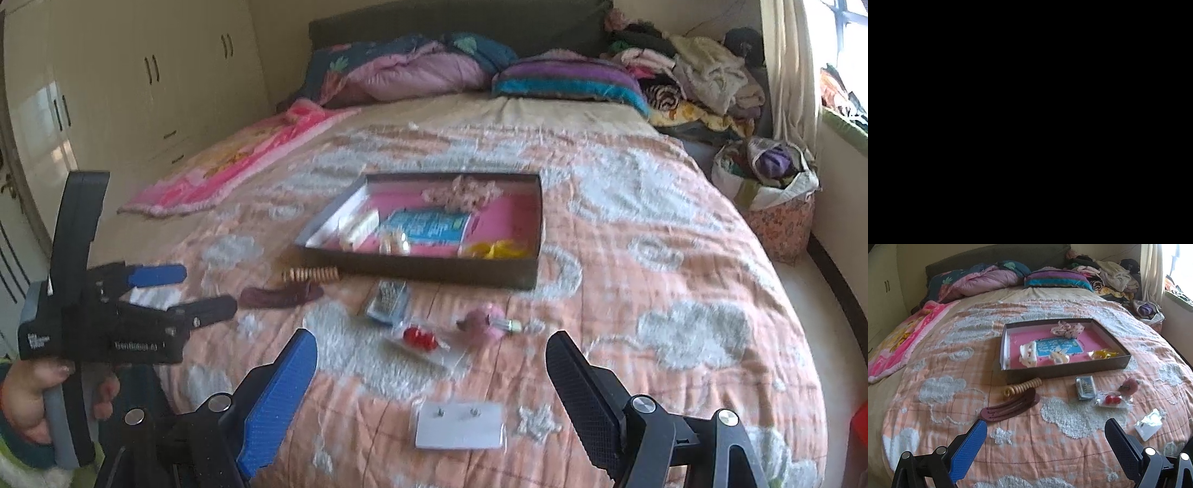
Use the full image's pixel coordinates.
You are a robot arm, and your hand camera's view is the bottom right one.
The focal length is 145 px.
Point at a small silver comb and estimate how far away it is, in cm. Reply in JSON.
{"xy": [1085, 387], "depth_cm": 26.3}
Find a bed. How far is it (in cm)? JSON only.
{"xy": [1021, 456], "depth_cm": 19.4}
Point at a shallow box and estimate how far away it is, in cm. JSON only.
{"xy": [1066, 372], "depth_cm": 29.4}
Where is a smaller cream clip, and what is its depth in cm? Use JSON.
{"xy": [1059, 356], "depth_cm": 31.1}
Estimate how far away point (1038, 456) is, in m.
0.196
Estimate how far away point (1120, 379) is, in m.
0.300
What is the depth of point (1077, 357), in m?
0.351
